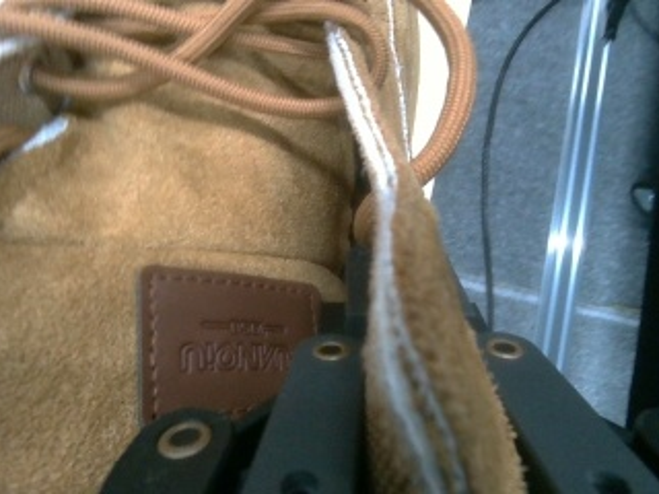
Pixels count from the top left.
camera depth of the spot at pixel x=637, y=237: 100.3 centimeters.
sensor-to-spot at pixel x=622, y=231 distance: 99.6 centimeters.
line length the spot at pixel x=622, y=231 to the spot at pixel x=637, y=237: 4.3 centimeters.
